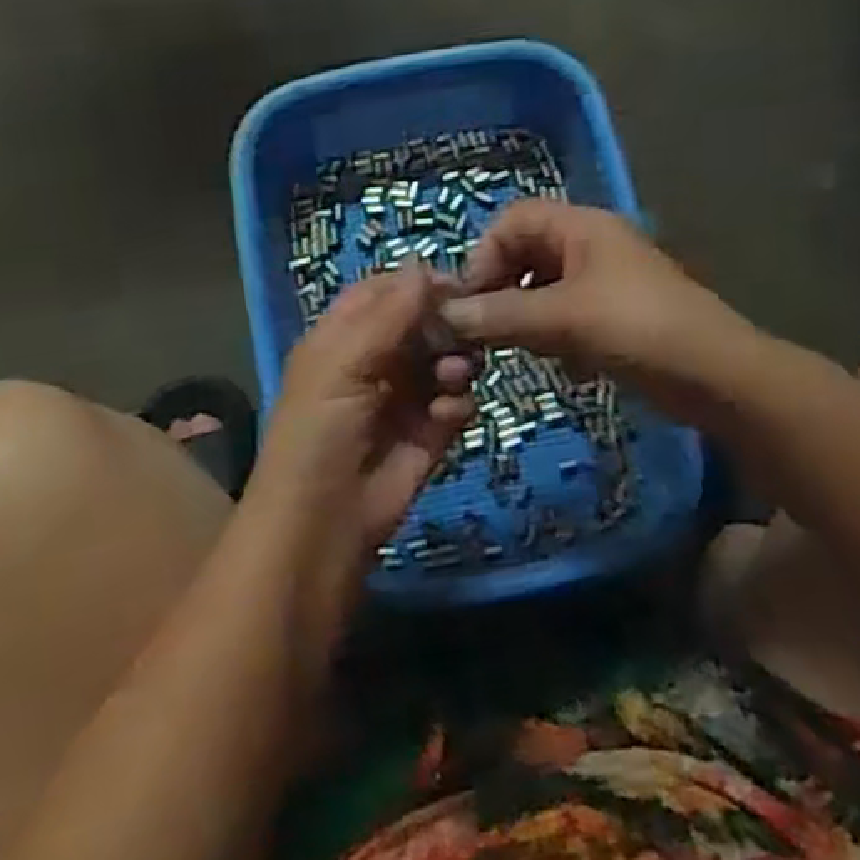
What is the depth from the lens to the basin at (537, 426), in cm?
61.5
